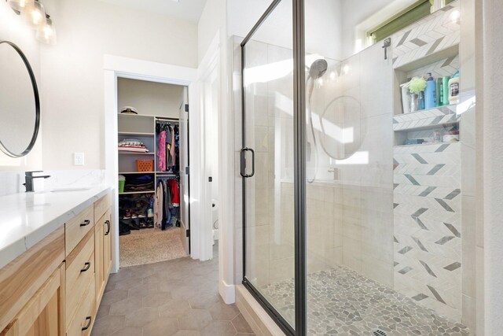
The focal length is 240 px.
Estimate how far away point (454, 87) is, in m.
1.013
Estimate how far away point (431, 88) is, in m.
1.157
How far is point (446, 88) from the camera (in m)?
1.067
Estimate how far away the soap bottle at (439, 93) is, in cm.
110.6
